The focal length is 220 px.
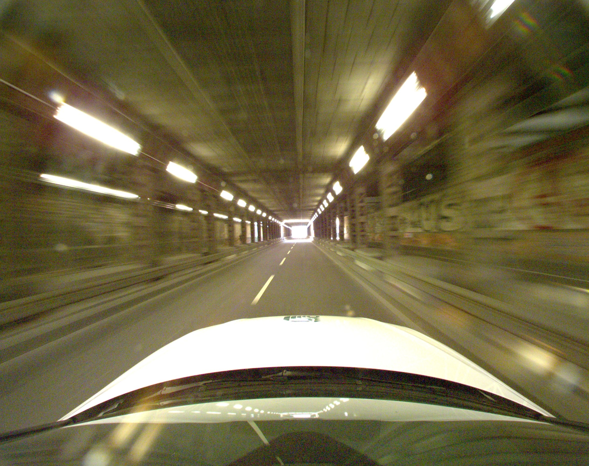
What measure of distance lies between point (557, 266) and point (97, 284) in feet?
39.3

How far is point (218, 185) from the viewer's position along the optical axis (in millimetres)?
12646

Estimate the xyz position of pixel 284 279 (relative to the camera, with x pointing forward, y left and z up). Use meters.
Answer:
(7.37, 0.48, -1.58)

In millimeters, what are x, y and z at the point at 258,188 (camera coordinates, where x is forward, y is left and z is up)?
(15034, 2737, 2936)

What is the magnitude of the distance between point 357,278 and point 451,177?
9.96 meters

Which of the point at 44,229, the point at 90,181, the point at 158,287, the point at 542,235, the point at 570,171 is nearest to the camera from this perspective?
the point at 158,287

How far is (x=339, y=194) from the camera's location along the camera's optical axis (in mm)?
14878

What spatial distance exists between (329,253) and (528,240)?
9.91 metres

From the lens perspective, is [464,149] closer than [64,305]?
Yes

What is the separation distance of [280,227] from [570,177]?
46.4 m

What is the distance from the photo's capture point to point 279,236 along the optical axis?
48.4 meters

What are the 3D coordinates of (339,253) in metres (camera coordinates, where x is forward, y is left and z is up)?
(13.71, -2.55, -1.35)

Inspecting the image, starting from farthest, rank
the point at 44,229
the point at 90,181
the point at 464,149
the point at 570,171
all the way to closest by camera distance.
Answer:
the point at 90,181
the point at 44,229
the point at 570,171
the point at 464,149

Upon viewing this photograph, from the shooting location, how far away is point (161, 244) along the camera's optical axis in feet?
56.4

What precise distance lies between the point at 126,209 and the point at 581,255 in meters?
21.2

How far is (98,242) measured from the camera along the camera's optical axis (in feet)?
39.2

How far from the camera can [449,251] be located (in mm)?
11675

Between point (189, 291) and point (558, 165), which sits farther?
point (558, 165)

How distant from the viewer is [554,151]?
769 centimetres

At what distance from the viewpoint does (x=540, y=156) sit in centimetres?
812

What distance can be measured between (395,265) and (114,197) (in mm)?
15417

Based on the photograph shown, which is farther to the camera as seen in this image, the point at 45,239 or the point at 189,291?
the point at 45,239

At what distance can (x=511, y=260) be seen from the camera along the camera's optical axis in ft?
26.0
